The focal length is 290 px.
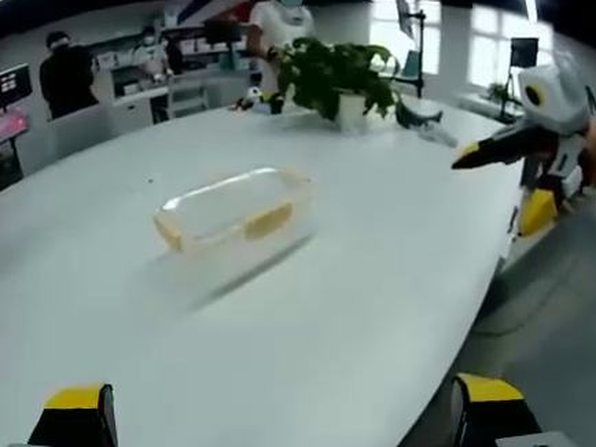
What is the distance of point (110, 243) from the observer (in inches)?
14.53

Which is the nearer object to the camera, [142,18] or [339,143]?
[339,143]

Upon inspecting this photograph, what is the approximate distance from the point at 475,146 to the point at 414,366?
273 mm

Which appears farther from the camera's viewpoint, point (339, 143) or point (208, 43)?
point (208, 43)

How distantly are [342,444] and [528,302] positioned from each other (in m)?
0.256

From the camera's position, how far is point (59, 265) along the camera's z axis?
324mm

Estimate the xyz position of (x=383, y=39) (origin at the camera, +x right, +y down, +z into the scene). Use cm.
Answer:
(164.3, -350.5, 452.6)

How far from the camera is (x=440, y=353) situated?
23.2cm

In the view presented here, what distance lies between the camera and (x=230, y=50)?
3.582 meters

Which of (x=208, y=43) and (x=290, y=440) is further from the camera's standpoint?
(x=208, y=43)

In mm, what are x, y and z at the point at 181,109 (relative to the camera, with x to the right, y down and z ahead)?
(-1155, -1193, 2643)

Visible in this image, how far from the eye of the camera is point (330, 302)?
28.9cm

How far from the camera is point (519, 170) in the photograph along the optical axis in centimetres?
69.3

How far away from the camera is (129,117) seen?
88.49 inches

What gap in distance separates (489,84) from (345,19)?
302.4 cm

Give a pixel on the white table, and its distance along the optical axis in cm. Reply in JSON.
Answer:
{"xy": [289, 332], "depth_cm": 25.7}

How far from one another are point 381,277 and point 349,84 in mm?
640

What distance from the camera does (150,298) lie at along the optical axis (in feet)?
0.936

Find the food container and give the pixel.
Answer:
(232, 206)
